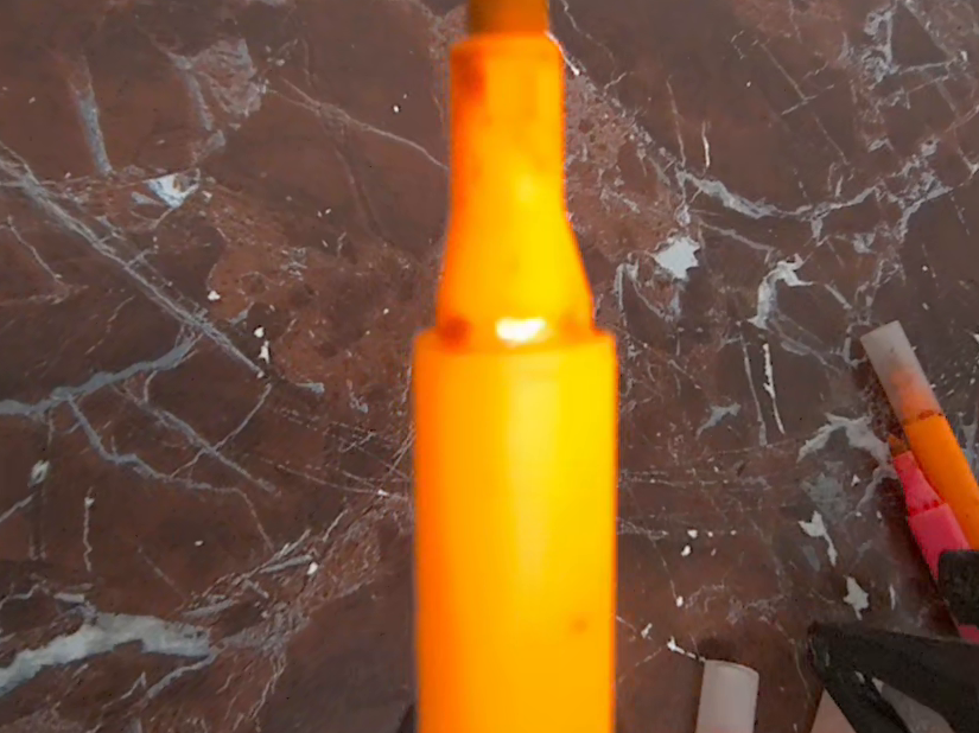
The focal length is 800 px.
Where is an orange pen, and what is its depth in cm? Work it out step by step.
Pixel: (516, 359)
Endpoints: (414, 472), (615, 472)
Apparent span = 615 − 414 = 201 px
Real span ≈ 1.4 cm
Distance from the camera = focal length × real span / apparent span = 800 × 1.4 / 201 = 5.6 cm
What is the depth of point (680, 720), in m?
0.23
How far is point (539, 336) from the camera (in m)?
0.06
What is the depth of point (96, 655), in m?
0.18
